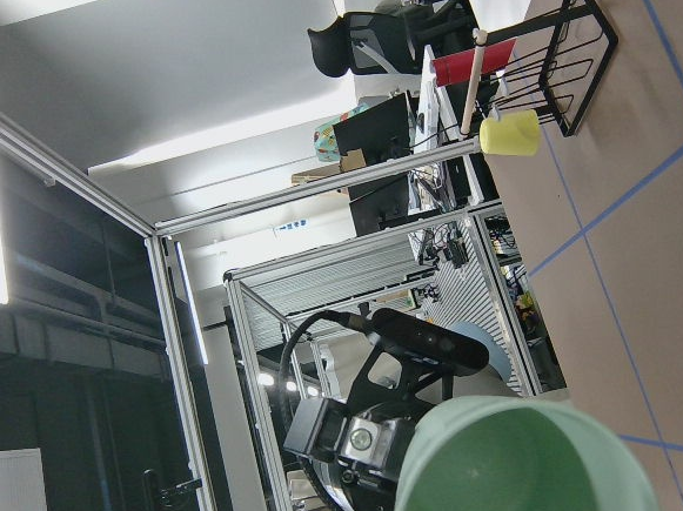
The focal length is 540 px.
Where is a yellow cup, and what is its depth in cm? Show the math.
Location: (513, 135)
Opposite edges: (480, 133), (540, 133)
Size in the image = 540 - 480 = 60 px
Actual size ~ 9.7 cm
Distance from the camera = focal length * actual size / size in the image = 540 * 9.7 / 60 = 87.3 cm
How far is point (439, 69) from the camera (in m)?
1.289
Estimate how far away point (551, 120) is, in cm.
99.7
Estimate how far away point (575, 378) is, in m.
1.292
